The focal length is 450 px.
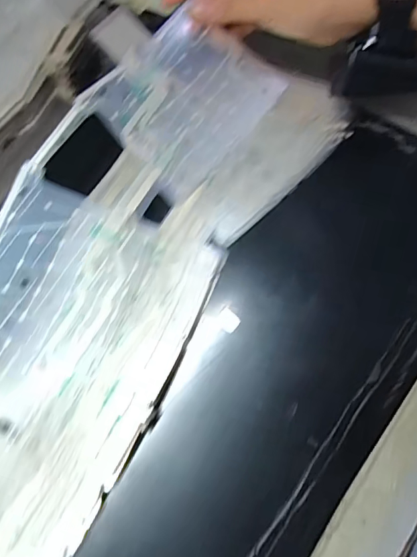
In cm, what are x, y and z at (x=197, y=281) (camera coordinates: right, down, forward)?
(-0.9, 0.1, 32.3)

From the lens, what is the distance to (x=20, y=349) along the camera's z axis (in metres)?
0.29

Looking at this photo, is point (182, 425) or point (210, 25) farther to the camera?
point (210, 25)

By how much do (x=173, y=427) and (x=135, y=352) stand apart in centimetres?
5.3

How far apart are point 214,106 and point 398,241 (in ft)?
0.55

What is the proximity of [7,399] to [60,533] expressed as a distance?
0.09m

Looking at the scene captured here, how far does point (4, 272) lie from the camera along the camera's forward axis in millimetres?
288

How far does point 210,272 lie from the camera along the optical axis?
0.33m

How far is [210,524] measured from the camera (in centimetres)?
27.7

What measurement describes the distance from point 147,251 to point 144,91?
11.8 cm

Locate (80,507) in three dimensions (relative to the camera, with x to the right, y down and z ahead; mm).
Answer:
(-78, 136, 276)

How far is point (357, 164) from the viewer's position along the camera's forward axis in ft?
1.15

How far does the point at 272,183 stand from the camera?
13.24 inches

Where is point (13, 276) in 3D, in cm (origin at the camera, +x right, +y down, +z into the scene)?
(-12.7, -0.2, 28.9)

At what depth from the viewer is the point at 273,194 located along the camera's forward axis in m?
0.34

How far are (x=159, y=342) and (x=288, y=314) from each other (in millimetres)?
91

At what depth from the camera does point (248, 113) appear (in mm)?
344

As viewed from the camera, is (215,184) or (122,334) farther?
(215,184)

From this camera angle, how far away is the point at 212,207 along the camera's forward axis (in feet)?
1.10

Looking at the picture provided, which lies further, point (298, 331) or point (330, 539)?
point (298, 331)

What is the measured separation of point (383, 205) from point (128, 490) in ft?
0.86
